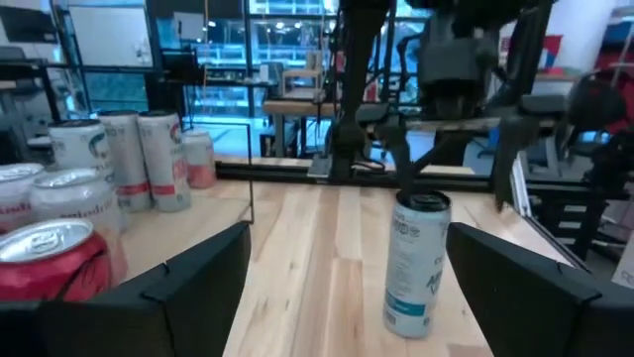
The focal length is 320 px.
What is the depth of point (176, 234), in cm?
46.2
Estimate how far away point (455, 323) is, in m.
0.371
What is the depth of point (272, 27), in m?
4.123
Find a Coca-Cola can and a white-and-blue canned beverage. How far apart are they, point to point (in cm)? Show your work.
Coca-Cola can: pixel (53, 252), depth ≈ 19.6 cm
White-and-blue canned beverage: pixel (421, 214), depth ≈ 29.6 cm
Difference in the image plane ≈ 25.9 cm
Depth difference = 29.6 - 19.6 = 10.0 cm
Straight-line distance = √(difference in the image plane² + depth difference²) = √(25.9² + 10.0²) = 27.8 cm
